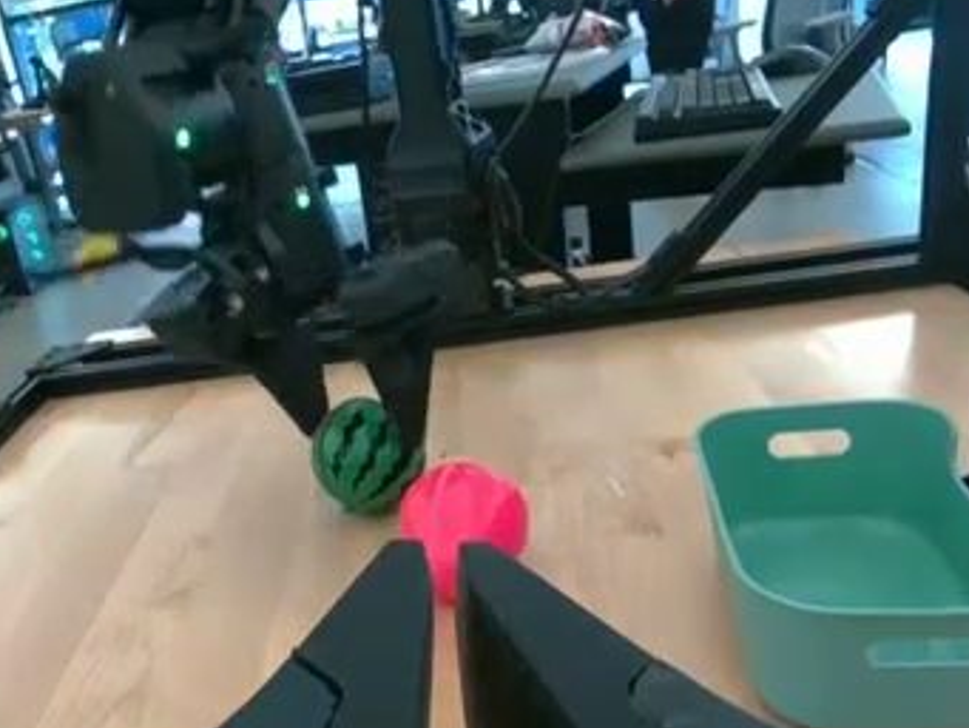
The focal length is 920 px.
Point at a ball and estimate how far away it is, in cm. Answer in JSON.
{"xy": [365, 467], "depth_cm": 49.3}
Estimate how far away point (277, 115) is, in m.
0.436
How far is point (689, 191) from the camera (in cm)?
108.1
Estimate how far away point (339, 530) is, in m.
0.506
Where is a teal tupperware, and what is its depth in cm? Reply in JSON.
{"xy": [902, 621], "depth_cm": 28.4}
